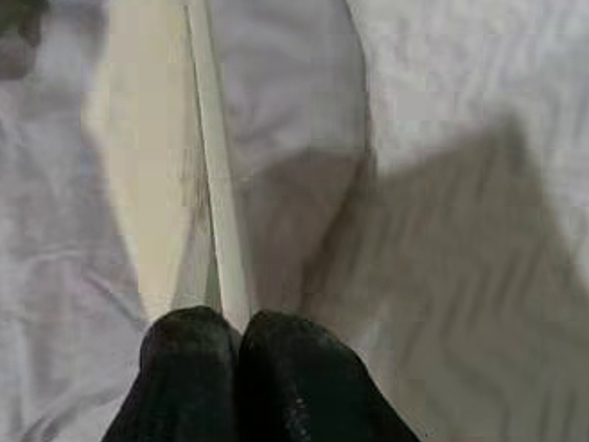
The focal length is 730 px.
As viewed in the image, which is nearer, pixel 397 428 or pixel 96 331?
pixel 397 428

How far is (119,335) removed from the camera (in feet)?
1.416

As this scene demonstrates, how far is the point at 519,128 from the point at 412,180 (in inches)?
2.17

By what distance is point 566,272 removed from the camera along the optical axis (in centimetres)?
28.2

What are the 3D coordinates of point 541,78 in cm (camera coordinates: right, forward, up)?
(10.7, 34.4, 6.2)

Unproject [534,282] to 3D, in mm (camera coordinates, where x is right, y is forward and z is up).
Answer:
(90, 289, -24)

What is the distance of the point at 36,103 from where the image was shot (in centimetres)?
78.3

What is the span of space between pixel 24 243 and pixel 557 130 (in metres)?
0.464

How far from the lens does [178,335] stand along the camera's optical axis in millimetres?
84

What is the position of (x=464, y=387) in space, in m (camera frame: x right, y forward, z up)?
(0.064, 0.286, -0.064)

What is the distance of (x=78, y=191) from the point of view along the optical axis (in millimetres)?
594

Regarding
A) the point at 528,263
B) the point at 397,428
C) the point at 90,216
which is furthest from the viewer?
the point at 90,216

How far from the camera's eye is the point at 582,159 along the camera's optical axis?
305 mm

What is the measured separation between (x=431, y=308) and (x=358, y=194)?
0.093 m

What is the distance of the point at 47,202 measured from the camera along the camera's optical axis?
2.080 ft

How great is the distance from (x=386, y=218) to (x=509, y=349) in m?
0.104

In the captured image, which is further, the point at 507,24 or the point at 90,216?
the point at 90,216

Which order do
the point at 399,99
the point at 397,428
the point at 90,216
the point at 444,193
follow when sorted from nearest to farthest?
the point at 397,428
the point at 444,193
the point at 399,99
the point at 90,216

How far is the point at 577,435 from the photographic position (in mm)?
247

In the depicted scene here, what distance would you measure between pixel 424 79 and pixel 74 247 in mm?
290

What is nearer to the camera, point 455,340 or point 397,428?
point 397,428

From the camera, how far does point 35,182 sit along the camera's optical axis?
67.9 centimetres

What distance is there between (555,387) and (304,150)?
19.5 centimetres
